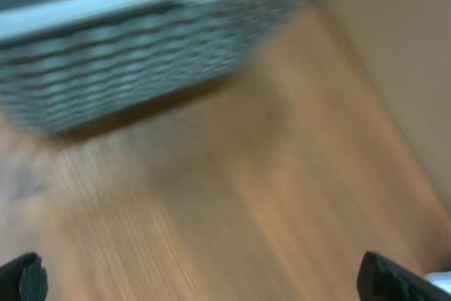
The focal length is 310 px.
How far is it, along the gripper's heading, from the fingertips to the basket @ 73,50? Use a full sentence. The approach depth from the fingertips to the basket @ 73,50 is about 6.0 in.
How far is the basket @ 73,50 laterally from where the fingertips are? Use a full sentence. The sideways correction needed to align the end effector with the basket @ 73,50 is 3.4 in left.
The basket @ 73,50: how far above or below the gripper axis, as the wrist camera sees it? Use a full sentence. To bring the jaws onto the basket @ 73,50 vertically in the wrist view, the gripper should travel 1.7 in up.
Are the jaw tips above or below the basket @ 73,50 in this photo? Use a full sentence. The jaw tips appear below the basket @ 73,50 in the photo.
